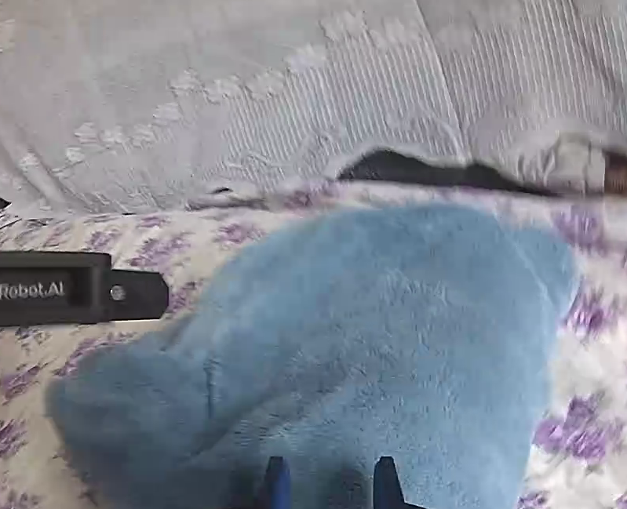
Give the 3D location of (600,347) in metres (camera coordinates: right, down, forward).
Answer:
(0.179, 0.051, 0.260)

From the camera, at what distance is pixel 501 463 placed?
142 millimetres

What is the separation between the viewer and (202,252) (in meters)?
0.460

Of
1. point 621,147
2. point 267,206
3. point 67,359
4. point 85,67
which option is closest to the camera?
point 67,359

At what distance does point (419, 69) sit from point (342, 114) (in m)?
0.107

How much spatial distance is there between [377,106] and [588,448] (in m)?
0.431

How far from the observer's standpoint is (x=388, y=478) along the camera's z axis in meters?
0.103

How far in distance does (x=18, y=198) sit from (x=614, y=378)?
3.444ft

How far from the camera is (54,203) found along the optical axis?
838mm

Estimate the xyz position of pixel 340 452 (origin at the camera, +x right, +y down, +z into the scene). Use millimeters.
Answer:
(8, 60, 138)

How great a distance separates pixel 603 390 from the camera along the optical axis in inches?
9.18

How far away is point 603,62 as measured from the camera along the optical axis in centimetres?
38.2

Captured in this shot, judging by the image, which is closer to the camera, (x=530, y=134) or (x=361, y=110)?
(x=530, y=134)

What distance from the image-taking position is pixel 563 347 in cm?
26.9

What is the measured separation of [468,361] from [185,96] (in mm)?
574

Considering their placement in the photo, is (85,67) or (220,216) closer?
(220,216)

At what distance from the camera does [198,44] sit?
1.912ft

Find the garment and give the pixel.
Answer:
(369, 326)
